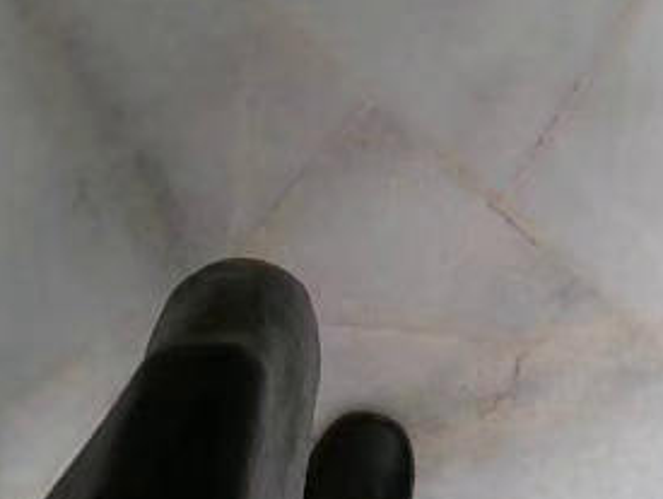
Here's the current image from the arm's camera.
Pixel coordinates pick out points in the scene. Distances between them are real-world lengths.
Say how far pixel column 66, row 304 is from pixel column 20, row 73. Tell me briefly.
Somewhere around 15.6 cm.
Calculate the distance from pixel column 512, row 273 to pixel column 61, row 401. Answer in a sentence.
It comes to 30.7 cm.
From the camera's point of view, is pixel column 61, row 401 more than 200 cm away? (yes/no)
no
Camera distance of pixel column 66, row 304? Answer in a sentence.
The camera is 64.8 cm from pixel column 66, row 304.
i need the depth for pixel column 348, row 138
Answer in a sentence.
I'd say 64.0 cm.
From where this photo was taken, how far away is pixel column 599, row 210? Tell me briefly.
Roughly 63.1 cm.
